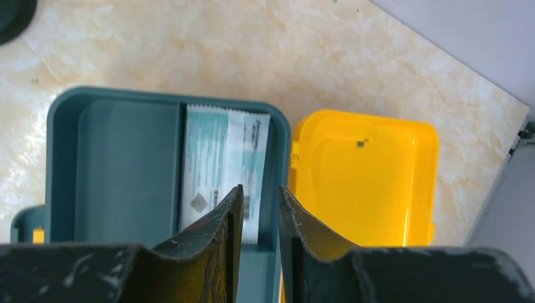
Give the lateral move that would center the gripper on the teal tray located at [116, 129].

left by 107 millimeters

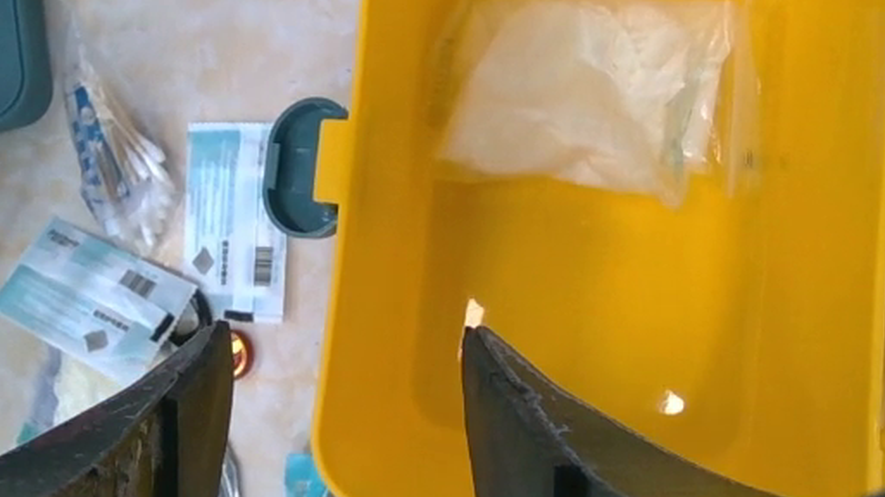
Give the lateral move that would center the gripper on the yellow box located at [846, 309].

right by 143 millimeters

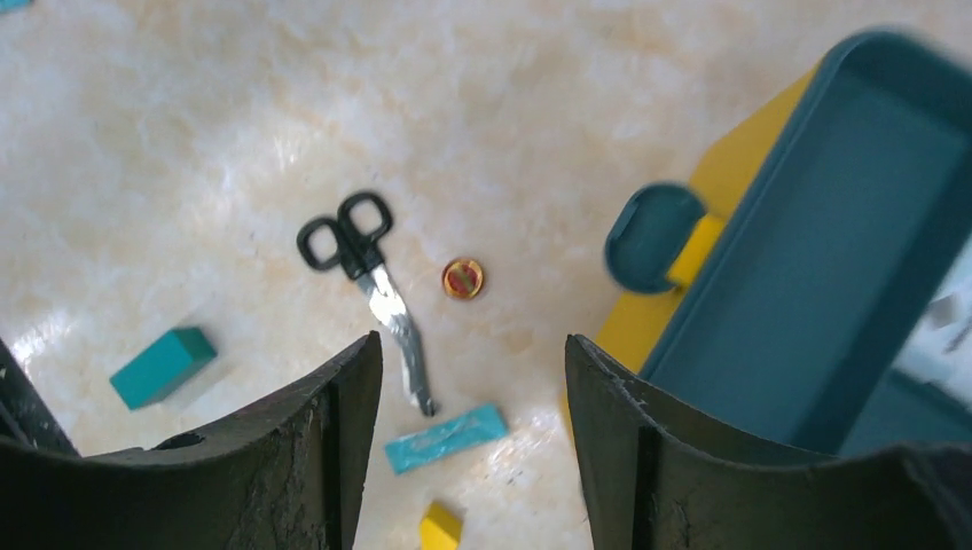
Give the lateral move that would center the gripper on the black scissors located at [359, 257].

left by 76 millimeters

